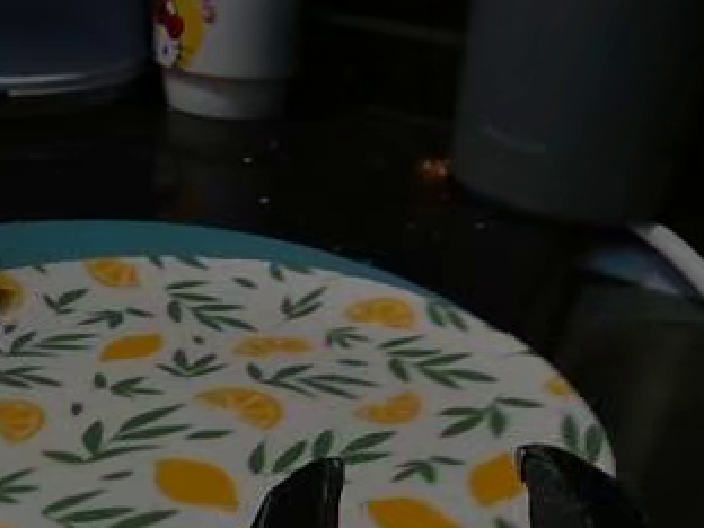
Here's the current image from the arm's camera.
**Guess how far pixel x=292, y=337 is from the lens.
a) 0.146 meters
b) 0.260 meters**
b

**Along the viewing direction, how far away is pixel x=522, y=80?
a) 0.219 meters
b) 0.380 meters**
b

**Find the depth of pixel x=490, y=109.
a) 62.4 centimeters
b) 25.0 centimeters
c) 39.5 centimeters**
c

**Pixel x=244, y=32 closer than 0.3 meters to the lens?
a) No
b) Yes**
a

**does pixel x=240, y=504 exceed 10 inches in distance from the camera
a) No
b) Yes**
a

